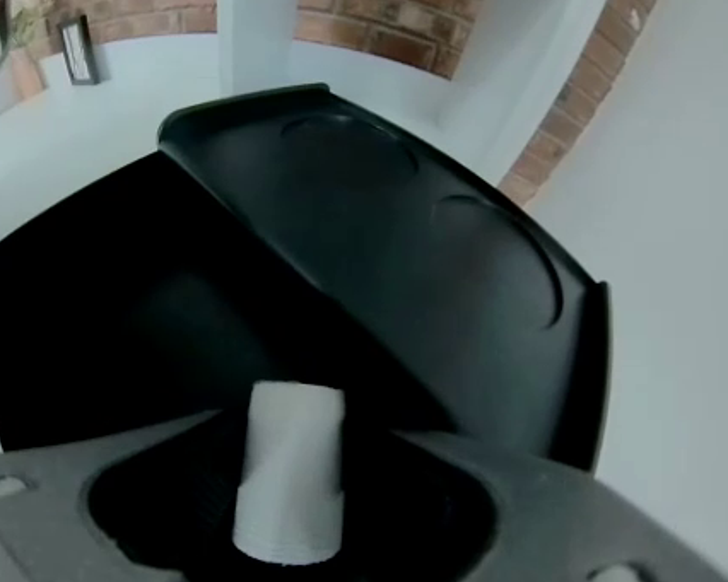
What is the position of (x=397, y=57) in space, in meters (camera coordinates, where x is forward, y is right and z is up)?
(0.388, 0.088, 0.425)

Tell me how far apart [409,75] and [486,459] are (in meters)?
0.488

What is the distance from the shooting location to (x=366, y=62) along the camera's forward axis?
33.8 centimetres

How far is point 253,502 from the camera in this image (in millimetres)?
70

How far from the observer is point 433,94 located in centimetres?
37.2

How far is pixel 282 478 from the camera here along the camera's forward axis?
0.075 meters

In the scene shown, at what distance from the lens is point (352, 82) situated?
1.178 ft

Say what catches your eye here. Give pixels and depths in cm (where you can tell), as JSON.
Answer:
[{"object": "brick wall", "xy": [361, 0]}, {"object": "small white tapered cylinder", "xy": [289, 483], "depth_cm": 7.4}]

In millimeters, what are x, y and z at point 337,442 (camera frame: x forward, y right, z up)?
(89, -8, -56)

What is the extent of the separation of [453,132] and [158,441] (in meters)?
0.475

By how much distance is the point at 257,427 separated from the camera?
8.1cm

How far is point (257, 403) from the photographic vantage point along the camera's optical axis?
8.6 cm

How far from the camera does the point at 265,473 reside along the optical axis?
7.5 cm
